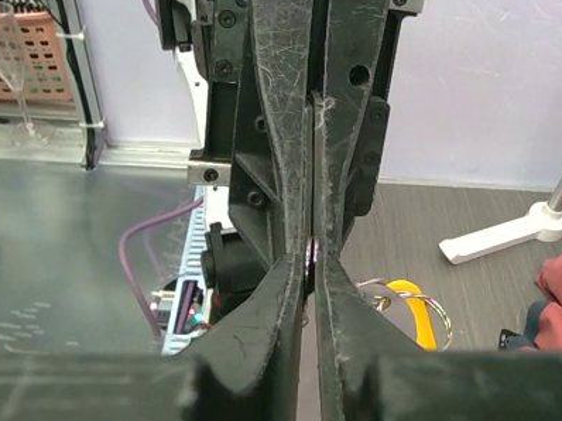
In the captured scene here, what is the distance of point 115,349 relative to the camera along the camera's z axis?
0.639m

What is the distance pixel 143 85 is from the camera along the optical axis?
0.816 metres

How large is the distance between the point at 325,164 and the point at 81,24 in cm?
67.3

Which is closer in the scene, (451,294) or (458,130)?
(451,294)

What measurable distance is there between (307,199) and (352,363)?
0.094 meters

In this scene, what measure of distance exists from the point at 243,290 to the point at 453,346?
26.7cm

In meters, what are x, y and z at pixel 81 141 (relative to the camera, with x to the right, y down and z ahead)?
(-0.316, -0.109, 0.899)

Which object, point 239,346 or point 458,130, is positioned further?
point 458,130

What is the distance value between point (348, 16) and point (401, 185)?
0.695m

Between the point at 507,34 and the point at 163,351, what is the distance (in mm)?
612

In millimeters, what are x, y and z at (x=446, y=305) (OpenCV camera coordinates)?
(212, 121, 697)

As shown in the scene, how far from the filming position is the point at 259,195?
215 millimetres

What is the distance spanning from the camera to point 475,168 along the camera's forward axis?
91.1 cm

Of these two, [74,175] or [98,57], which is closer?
[98,57]

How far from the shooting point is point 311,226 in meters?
0.165

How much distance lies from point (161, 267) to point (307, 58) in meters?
0.580

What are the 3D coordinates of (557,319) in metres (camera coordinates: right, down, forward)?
(0.320, 0.127, 0.624)

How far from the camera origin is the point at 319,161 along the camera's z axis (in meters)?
0.172

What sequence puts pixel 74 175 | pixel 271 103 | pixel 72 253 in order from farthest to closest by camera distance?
1. pixel 74 175
2. pixel 72 253
3. pixel 271 103

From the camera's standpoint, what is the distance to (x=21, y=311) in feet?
2.198

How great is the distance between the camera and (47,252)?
2.416 ft

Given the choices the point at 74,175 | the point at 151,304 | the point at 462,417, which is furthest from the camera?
the point at 74,175

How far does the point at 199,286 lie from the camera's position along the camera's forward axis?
71.1cm
